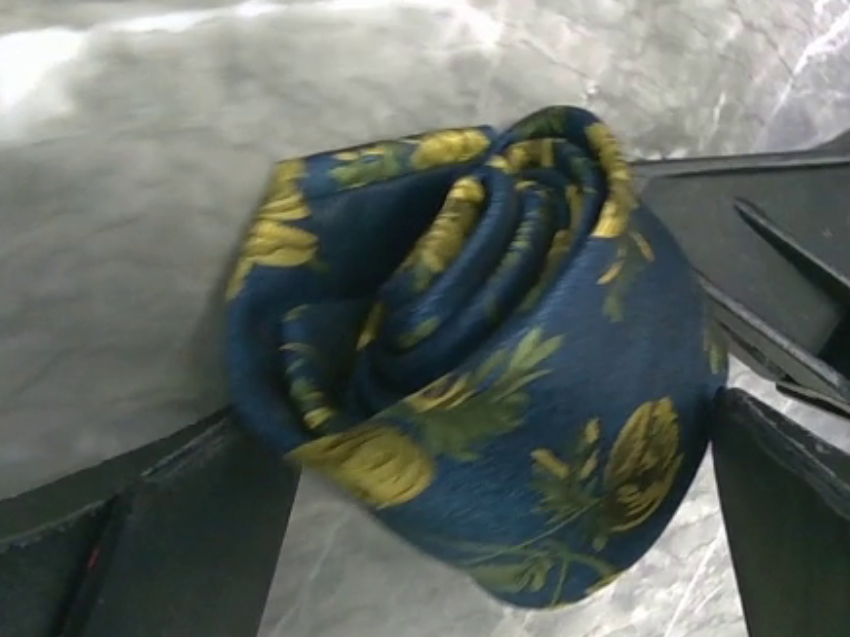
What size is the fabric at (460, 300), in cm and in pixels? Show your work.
True size ≈ 9.3 cm
Endpoints: (275, 173), (697, 463)
Size in pixels = √((697 − 275)² + (463 − 173)²) = 512 px
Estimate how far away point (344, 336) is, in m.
0.134
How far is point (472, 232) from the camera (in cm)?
12.8
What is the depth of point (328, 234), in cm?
13.9
